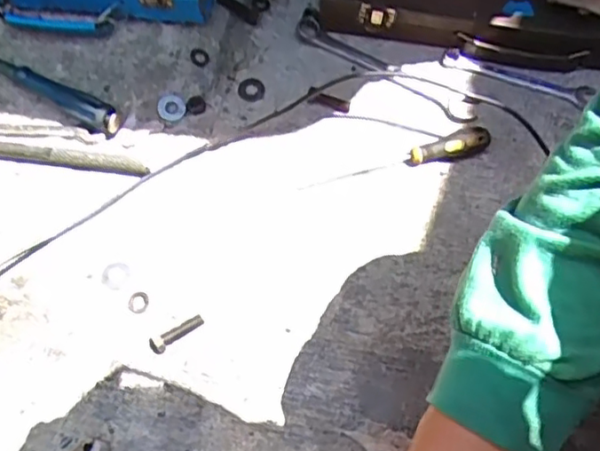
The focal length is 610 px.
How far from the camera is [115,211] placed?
0.590 m

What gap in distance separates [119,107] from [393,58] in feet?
0.984

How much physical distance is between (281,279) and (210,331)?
7.9cm

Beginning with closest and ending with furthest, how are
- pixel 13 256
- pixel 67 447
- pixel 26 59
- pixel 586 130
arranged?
pixel 586 130, pixel 67 447, pixel 13 256, pixel 26 59

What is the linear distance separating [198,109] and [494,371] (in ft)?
1.458

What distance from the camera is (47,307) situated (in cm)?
55.6

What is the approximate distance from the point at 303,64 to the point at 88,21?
0.234 meters

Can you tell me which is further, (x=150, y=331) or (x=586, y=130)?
(x=150, y=331)

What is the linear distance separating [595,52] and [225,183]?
1.374ft

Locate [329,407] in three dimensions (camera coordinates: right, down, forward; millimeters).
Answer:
(25, 153, 515)

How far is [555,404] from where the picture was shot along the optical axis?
0.934ft

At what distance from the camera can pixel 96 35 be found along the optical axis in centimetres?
64.5

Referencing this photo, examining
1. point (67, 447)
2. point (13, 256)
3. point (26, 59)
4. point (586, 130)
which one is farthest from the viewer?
point (26, 59)

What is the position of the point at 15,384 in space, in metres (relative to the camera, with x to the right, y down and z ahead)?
(-0.246, 0.138, 0.529)

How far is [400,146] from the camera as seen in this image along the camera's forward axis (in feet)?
2.031

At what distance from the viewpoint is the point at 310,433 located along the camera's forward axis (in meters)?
0.507

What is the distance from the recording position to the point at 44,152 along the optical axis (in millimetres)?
600

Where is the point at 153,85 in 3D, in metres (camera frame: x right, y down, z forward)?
(-0.152, -0.145, 0.633)

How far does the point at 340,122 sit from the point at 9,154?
0.333 m

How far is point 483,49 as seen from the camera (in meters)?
0.664

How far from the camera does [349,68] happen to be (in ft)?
2.172

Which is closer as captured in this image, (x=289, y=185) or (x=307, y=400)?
(x=307, y=400)

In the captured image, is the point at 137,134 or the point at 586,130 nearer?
the point at 586,130
